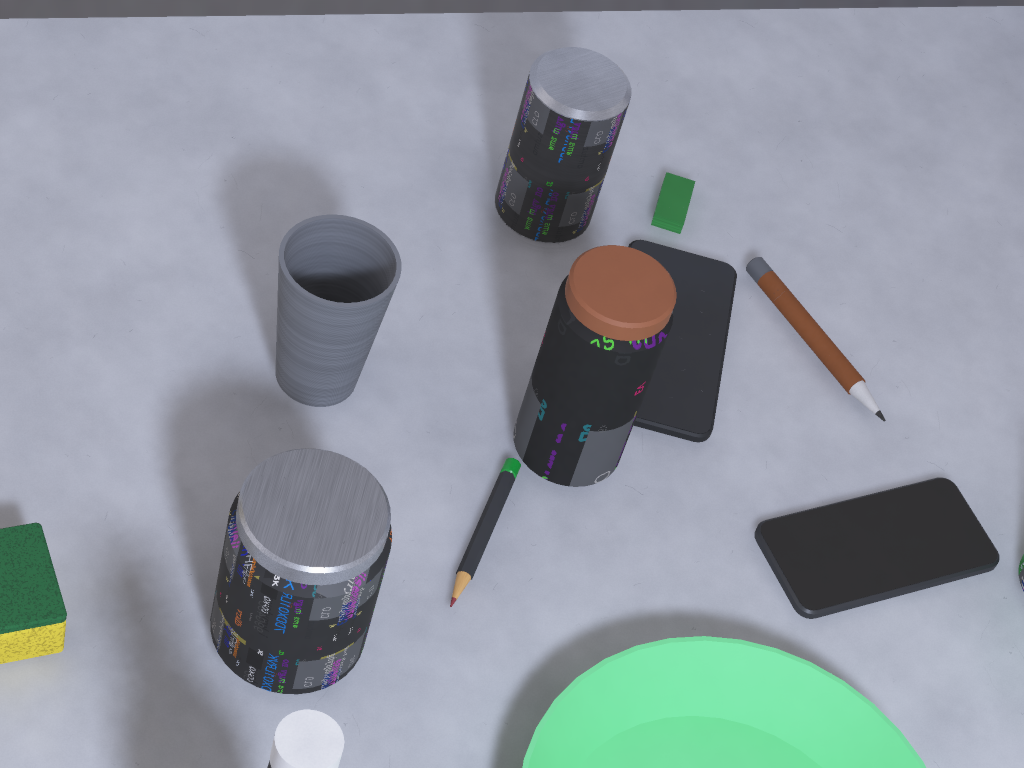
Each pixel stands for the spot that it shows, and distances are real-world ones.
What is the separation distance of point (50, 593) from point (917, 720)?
50.1 cm

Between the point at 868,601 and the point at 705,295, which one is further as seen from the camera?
the point at 705,295

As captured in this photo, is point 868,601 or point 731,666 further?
point 868,601

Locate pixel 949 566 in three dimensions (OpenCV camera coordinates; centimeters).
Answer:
(26.7, 11.1, 140.5)

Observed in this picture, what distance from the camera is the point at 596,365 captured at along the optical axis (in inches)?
51.30

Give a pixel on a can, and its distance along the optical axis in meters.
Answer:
(562, 144), 1.447 meters

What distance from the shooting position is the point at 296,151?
153.0 cm

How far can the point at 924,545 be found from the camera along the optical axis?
1.41 meters

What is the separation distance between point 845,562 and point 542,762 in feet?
0.86

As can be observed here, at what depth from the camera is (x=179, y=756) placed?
122.7cm

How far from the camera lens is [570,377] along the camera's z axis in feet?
4.33

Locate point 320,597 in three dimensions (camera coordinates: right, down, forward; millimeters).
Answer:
(-99, 110, 1188)

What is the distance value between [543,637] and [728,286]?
0.31 metres

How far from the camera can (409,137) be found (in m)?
1.56

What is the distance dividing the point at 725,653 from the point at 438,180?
41.5cm

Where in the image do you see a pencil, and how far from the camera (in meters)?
[485,526], 1.352 meters

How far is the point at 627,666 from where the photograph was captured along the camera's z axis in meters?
1.27

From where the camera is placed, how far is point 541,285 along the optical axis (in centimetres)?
149.7

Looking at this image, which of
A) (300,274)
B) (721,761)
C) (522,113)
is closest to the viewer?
(721,761)
